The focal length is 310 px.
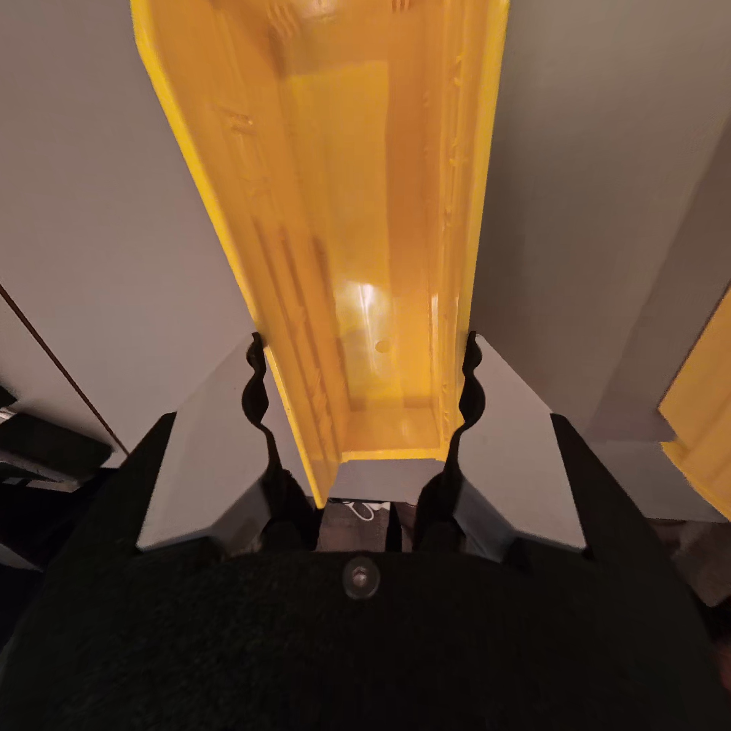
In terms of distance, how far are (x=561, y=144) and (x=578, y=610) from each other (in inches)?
9.43

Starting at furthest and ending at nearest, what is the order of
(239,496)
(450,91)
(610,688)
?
(450,91) > (239,496) > (610,688)

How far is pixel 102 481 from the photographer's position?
2.561ft

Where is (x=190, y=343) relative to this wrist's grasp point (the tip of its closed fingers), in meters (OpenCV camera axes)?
(-0.177, -0.008, 0.158)

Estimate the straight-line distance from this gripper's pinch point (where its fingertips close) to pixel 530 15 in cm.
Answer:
19.0

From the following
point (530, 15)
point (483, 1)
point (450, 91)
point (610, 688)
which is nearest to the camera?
point (610, 688)

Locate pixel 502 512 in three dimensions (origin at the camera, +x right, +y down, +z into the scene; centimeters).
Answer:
(2.8, 3.0, 6.3)

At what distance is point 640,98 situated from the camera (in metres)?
0.173

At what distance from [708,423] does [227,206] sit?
0.345 metres

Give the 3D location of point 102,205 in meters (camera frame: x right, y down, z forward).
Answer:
(-0.209, -0.127, 0.243)

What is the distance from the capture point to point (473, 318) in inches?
10.14

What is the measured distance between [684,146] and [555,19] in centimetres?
10.5

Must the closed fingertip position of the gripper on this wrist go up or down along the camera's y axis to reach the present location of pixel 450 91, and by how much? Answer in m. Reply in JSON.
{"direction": "up", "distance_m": 0.096}

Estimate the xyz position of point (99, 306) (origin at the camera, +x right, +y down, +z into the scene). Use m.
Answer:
(-0.260, -0.058, 0.300)

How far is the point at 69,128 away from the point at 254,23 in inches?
6.95

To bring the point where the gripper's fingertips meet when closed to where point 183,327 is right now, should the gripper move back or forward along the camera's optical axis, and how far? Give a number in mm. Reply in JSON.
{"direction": "forward", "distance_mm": 148}

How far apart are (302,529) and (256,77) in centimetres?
51.7

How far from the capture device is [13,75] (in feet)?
0.664

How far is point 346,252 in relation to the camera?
219 millimetres

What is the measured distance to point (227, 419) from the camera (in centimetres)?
8.5

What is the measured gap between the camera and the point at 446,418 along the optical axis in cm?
19.6

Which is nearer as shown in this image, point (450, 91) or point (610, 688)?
point (610, 688)

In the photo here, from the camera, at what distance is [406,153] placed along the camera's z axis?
183 millimetres

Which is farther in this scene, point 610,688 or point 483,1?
point 483,1

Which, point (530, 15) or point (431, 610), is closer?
point (431, 610)

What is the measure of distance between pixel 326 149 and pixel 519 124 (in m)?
0.118

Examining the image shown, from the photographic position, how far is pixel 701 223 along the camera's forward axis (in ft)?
0.662
